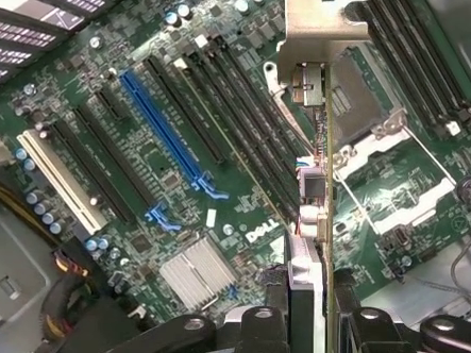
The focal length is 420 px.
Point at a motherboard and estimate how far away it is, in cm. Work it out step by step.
Location: (155, 134)
Endpoints: (81, 239), (434, 18)
Span in pixels = √((434 - 81)² + (239 - 18)²) = 416 px
Physical span ≈ 30.9 cm
Distance from the camera = focal length · physical span / span in pixels = 420 · 30.9 / 416 = 31.2 cm
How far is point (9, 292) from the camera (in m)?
0.257
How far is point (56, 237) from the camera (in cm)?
31.2
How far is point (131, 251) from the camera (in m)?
0.319
